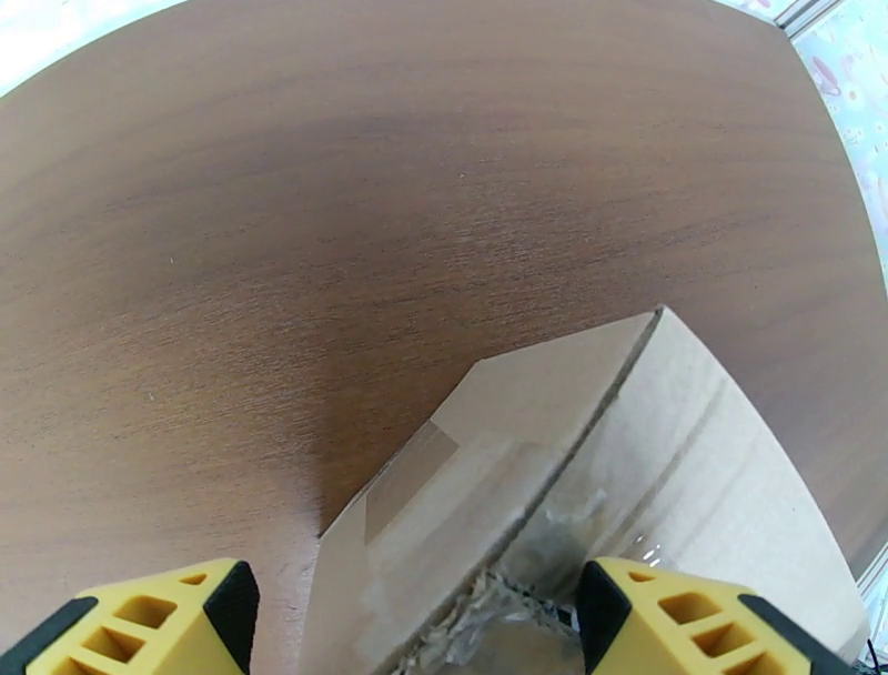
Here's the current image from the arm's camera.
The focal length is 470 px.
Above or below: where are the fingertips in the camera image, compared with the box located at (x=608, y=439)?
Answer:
below
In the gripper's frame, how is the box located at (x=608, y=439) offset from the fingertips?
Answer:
right 1.4 in / up 1.2 in / forward 0.4 in
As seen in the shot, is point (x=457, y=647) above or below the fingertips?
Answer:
below
